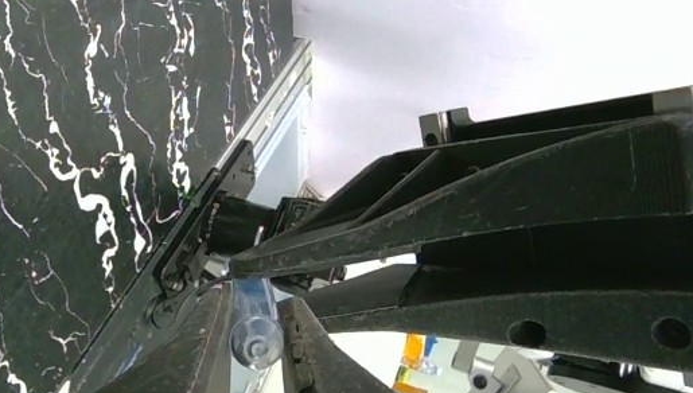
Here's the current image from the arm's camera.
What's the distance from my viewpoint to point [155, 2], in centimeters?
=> about 40.4 cm
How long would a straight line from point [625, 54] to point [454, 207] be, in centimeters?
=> about 57.2 cm
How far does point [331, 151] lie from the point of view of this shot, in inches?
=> about 34.4 in
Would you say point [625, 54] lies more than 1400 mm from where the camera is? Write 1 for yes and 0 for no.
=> 0
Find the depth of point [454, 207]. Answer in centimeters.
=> about 16.1 cm
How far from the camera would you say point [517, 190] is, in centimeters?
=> about 15.7 cm
